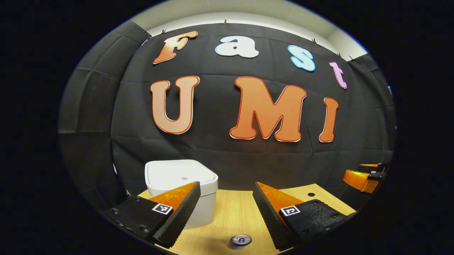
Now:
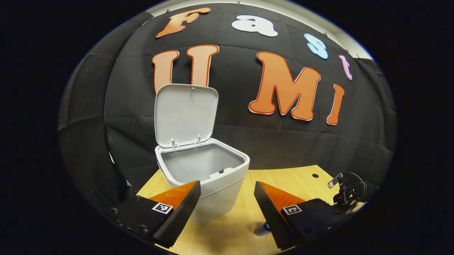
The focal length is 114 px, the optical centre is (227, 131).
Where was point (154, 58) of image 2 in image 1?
[152, 87]
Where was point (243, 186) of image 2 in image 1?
[230, 206]
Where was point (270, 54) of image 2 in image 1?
[249, 78]
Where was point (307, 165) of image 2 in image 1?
[303, 185]
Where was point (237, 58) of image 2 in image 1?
[218, 88]
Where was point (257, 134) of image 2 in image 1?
[241, 158]
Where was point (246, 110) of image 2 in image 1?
[228, 136]
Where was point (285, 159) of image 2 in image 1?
[276, 181]
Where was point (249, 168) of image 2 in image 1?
[239, 189]
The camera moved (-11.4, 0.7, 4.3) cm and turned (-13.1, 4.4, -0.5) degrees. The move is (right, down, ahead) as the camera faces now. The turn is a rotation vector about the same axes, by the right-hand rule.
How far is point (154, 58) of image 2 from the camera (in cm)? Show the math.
Same point in image 1: (152, 87)
Lens distortion: too large to triangulate
Depth by eye ≈ 34.3 cm
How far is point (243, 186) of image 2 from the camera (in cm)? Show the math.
Same point in image 1: (230, 206)
Lens distortion: too large to triangulate
Depth by eye ≈ 52.7 cm
